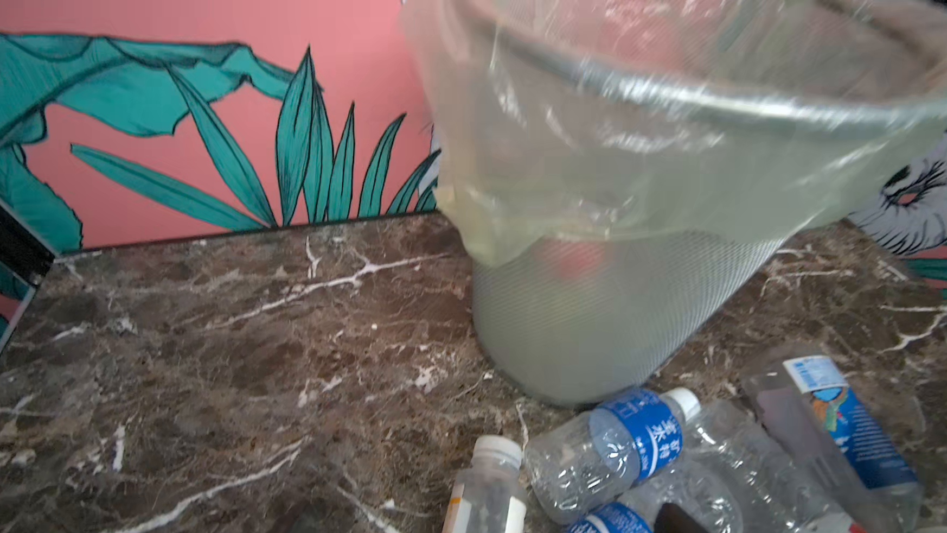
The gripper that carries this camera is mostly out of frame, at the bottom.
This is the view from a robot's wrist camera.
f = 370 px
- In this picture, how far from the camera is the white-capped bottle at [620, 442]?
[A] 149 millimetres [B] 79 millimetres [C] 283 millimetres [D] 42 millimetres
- C
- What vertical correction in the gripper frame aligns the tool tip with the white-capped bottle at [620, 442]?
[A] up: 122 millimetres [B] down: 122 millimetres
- B
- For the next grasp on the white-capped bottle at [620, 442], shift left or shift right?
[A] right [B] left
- A
